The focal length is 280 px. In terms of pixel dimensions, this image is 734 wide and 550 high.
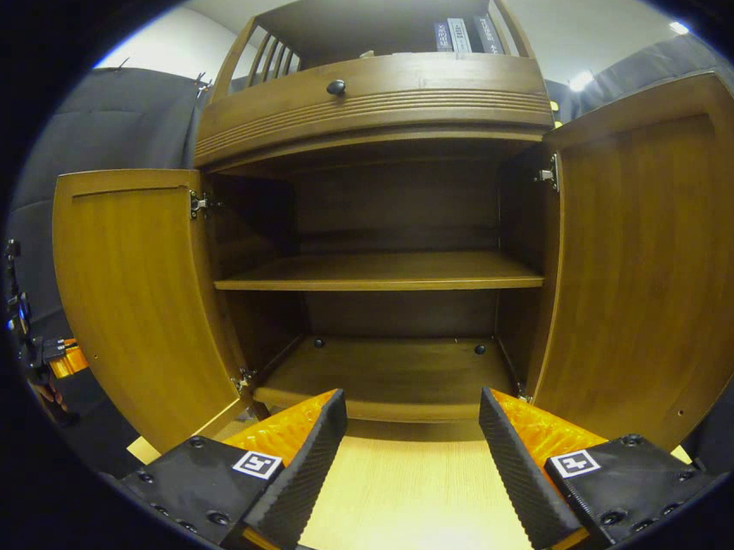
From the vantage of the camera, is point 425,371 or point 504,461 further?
point 425,371

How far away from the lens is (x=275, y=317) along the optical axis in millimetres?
651

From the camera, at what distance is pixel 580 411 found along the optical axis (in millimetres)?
195

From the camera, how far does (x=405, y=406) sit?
454 millimetres

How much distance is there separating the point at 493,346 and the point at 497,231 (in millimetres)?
348

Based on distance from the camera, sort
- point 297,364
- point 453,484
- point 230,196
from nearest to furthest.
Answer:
point 453,484
point 230,196
point 297,364

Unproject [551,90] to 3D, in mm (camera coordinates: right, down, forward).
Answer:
(820, -1026, 810)

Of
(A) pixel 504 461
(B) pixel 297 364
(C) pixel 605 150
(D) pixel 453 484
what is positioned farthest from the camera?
(B) pixel 297 364

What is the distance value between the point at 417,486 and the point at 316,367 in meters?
0.383

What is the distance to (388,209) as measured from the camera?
2.245 ft

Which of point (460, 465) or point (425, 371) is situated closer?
point (460, 465)

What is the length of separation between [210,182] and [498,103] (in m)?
0.477

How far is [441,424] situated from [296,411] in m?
0.523

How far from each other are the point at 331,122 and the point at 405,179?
372 mm

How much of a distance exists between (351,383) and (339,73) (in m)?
0.641

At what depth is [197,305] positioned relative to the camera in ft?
1.352

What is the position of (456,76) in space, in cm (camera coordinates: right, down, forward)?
(10.2, -29.9, 25.9)

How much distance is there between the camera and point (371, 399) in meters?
0.485

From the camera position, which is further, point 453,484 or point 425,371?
point 425,371

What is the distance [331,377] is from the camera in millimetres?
580

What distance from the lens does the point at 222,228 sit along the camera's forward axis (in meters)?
0.465

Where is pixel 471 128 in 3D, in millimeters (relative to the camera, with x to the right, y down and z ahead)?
(120, -208, 278)

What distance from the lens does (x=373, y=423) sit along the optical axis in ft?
1.755
